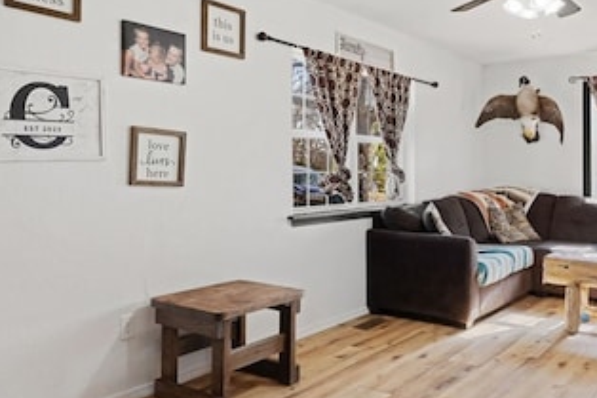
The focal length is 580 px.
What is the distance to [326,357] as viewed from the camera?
3632mm

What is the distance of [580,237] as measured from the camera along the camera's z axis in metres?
5.08

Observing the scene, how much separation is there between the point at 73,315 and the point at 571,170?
4.59 meters

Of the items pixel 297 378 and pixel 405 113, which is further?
pixel 405 113

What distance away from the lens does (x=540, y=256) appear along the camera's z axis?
4846mm

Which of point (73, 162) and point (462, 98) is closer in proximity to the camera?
point (73, 162)

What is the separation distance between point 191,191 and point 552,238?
3571 mm

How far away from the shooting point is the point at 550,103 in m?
5.52

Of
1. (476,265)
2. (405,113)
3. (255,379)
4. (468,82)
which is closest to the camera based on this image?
(255,379)

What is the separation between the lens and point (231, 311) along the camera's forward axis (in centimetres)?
287

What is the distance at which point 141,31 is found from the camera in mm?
3108

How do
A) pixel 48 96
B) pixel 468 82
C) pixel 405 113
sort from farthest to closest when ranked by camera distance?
pixel 468 82, pixel 405 113, pixel 48 96

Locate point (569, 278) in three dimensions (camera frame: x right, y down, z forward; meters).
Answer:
(1.88, 0.56, 3.78)

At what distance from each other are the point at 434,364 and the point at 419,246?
1092 mm

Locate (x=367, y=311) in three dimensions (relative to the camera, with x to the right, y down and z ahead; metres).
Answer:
(0.57, 0.88, 4.59)

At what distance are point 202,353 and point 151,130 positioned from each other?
126cm

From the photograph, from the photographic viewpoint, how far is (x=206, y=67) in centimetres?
342

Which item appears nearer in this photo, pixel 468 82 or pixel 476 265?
pixel 476 265

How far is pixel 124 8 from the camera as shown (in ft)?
10.0

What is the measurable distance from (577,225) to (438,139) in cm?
156

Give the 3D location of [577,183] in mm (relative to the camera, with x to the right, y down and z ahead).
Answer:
(2801, -148, 5429)

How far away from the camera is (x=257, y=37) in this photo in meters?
3.69

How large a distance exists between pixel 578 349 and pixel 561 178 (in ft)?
8.30
